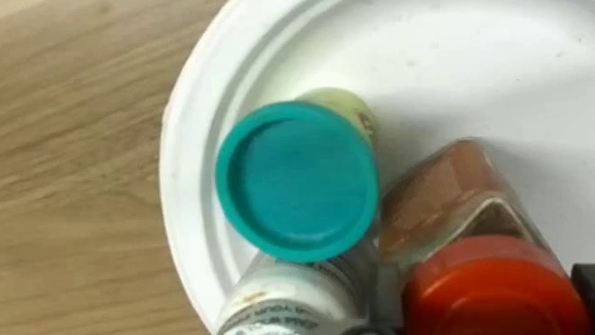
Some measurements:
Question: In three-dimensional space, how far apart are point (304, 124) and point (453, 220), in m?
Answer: 0.05

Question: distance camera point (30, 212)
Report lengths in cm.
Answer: 30

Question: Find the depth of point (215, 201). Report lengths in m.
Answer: 0.26

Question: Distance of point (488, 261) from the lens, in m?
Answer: 0.14

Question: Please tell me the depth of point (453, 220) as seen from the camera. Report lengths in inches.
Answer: 7

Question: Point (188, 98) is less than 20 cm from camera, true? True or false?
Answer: false

